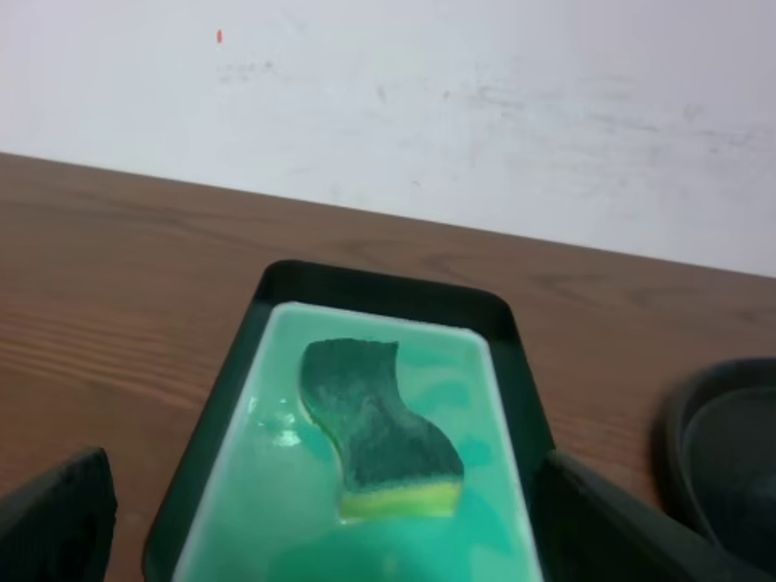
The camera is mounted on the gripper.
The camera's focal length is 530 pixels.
Report the depth value at the dark green sponge.
10.6 inches
Checking alignment with the dark green sponge: does the arm go left or right?
Right
